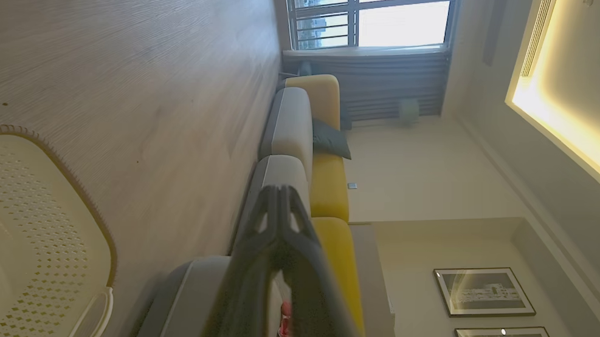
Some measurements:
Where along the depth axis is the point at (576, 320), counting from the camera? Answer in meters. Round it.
2.38 meters
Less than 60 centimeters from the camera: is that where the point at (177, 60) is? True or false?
false
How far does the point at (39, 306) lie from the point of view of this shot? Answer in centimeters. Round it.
43 centimeters
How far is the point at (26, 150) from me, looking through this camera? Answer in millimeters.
348 millimeters
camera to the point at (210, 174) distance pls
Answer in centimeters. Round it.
128 centimeters
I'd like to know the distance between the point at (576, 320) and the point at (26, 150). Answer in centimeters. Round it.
348 centimeters
